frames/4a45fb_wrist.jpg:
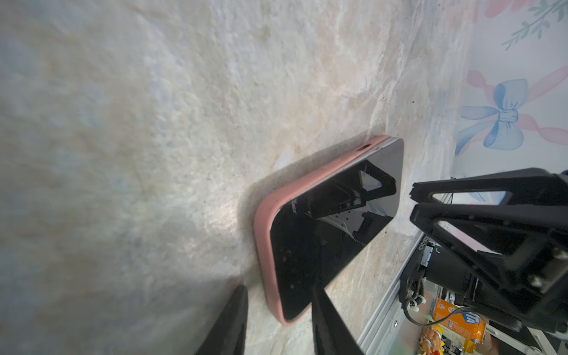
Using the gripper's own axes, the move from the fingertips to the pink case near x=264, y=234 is 1 centimeter left, 3 centimeters up and 1 centimeter forward.
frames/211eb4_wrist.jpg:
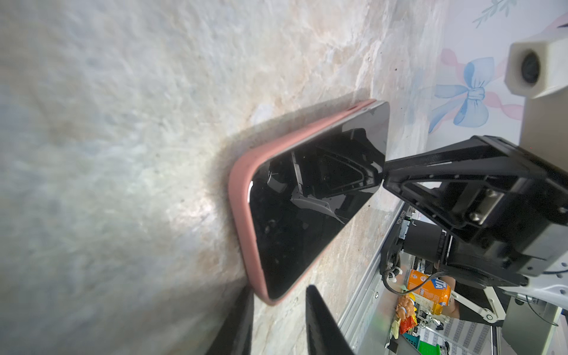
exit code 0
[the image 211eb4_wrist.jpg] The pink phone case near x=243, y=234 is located 4 centimeters from the end effector's fingertips.
